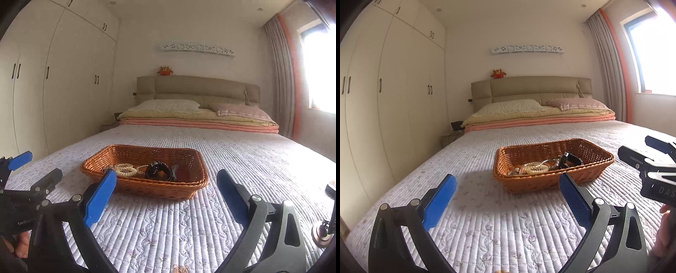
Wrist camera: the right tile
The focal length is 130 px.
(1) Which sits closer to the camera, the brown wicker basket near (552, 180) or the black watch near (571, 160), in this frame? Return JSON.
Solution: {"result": "brown wicker basket"}
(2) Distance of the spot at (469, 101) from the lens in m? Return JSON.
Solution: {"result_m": 1.90}
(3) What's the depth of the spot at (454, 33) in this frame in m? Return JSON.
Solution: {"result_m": 1.61}
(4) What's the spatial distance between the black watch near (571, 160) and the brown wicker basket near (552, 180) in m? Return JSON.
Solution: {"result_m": 0.11}
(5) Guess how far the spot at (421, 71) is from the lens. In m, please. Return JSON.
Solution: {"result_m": 1.20}
